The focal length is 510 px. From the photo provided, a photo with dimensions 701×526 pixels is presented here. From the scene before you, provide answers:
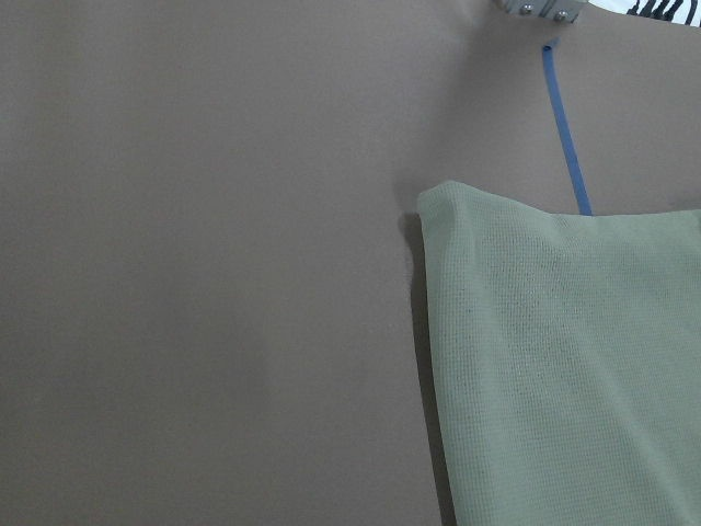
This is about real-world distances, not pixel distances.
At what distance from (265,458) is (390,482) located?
0.214 ft

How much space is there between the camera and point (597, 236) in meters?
0.348

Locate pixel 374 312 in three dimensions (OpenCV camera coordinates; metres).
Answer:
(0.013, 0.027, 0.294)

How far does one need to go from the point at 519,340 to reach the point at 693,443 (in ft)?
0.414

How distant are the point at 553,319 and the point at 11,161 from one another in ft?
1.068

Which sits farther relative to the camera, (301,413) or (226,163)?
(226,163)

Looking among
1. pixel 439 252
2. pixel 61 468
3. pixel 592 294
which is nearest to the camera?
pixel 61 468

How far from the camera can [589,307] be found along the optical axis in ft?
1.072

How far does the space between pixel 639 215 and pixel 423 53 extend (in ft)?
0.643

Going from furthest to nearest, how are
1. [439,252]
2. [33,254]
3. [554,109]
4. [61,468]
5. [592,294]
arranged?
1. [554,109]
2. [592,294]
3. [439,252]
4. [33,254]
5. [61,468]

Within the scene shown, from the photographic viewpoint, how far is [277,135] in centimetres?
32.2

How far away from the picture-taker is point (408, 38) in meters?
0.380

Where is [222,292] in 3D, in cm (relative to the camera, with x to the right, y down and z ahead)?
(-7.0, 1.4, 27.8)

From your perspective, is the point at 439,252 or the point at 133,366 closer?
the point at 133,366

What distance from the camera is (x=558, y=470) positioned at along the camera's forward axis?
28.1 cm

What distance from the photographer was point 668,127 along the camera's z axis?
41.4 centimetres

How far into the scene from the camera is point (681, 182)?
0.395 metres

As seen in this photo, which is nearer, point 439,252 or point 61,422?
point 61,422

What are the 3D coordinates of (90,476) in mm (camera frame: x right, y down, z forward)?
(-119, 96, 232)

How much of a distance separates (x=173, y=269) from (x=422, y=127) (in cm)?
19.1

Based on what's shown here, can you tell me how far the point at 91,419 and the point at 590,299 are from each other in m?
0.296

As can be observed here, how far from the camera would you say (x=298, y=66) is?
13.64 inches

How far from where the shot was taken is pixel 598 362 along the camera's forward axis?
0.314 meters
